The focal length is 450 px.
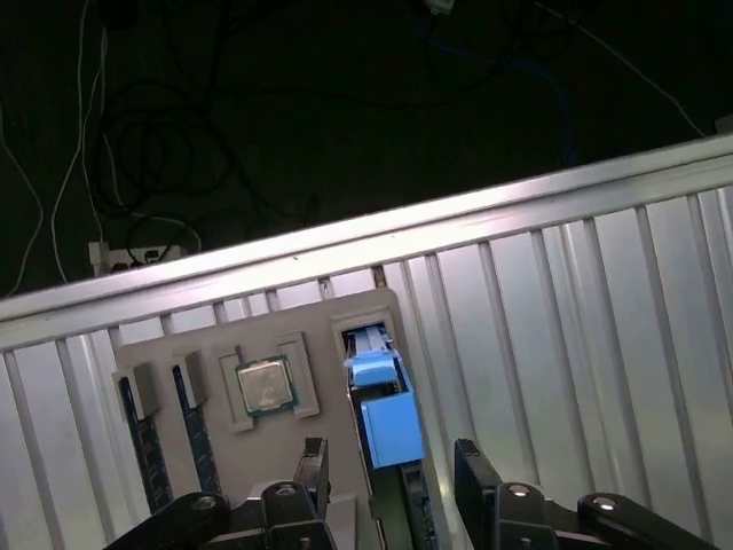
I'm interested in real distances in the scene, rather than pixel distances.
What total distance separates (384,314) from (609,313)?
170 mm

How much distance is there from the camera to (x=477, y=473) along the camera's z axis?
119mm

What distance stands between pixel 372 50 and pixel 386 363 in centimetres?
114.5

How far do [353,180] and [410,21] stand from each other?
429 millimetres

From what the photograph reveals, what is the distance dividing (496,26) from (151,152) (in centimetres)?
93.8

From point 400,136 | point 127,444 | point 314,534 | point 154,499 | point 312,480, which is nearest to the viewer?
point 314,534

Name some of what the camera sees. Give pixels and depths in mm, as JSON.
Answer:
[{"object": "ribbed aluminium table", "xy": [573, 298], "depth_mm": 334}, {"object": "processor chip", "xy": [265, 384], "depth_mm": 312}, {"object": "grey tray", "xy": [310, 322], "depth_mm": 323}, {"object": "disk", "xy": [384, 418], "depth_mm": 174}]

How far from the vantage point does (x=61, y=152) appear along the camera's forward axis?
1163 millimetres

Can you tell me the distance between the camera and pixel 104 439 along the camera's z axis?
0.333 m

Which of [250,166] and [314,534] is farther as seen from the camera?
[250,166]

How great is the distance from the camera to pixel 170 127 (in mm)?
1151

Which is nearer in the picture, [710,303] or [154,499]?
[154,499]

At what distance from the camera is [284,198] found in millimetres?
1153

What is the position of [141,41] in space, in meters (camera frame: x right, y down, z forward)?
(-0.573, -0.609, 1.140)

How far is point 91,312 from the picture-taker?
330 millimetres

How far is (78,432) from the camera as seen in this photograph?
332 mm

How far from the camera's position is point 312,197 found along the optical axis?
1153 mm

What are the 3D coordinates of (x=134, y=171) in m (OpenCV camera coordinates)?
(-0.598, -0.283, 1.159)
